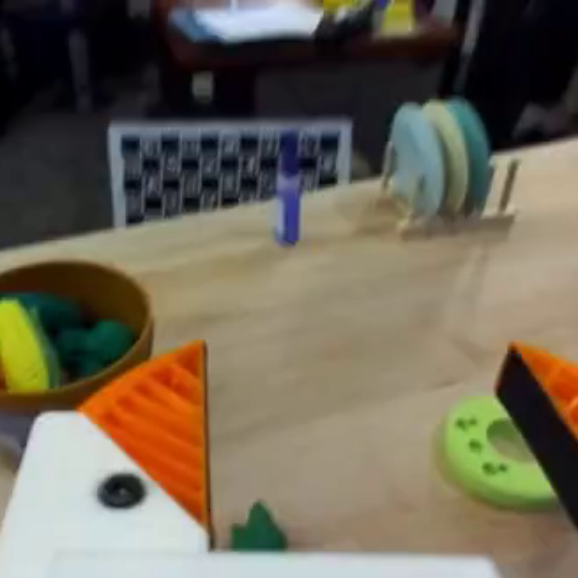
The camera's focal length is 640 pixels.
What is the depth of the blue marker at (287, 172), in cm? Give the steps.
Real size ≈ 11.3 cm
Endpoints: (287, 131), (287, 244)
Size in the image = 244 - 131 = 113 px
Depth = focal length · real size / size in the image = 640 · 11.3 / 113 = 64.0 cm
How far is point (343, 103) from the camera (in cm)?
321.7
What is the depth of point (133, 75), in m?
3.676
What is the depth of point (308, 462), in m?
0.450
